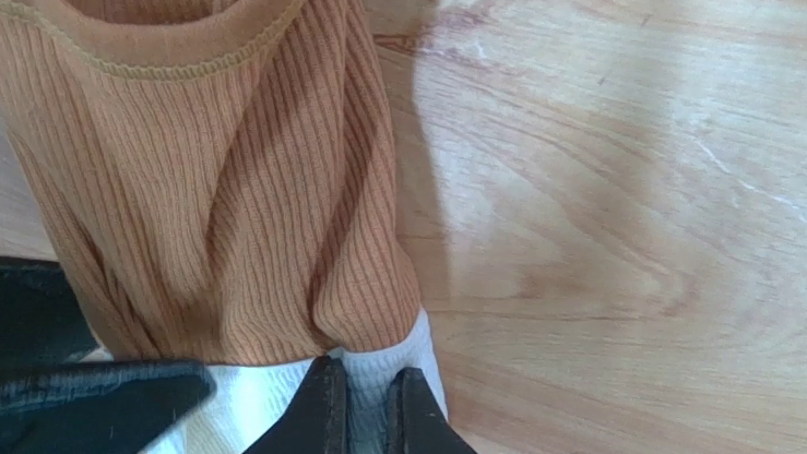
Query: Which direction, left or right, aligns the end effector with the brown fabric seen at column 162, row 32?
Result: left
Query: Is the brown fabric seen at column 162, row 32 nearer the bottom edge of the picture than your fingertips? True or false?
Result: false
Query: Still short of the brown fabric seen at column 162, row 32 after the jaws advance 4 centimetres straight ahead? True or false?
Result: false
